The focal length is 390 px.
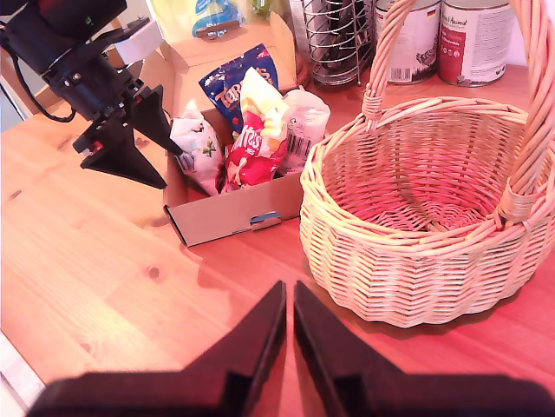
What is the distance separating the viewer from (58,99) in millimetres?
870

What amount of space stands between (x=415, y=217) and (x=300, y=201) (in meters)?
0.127

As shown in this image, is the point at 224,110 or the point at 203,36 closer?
the point at 224,110

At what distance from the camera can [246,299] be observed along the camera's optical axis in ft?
1.308

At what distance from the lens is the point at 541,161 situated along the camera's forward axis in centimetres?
23.6

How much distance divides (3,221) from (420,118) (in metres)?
0.585

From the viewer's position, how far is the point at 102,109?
402mm

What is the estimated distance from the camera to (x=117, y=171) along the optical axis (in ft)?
1.387

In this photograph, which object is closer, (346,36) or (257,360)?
(257,360)

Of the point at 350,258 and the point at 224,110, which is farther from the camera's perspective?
the point at 224,110

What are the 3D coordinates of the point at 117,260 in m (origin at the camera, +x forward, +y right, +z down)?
(0.474, -0.199, 0.059)

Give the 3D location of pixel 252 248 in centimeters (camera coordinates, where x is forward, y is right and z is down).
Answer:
(44.6, -3.5, 4.4)

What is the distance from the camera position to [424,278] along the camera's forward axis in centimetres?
28.1

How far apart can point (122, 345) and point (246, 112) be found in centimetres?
28.7

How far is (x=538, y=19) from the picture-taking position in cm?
20.3

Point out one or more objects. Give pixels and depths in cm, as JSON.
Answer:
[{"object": "basket", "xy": [416, 261], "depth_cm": 26.9}]

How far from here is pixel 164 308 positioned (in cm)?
40.8

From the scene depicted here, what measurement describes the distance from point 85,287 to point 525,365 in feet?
1.446
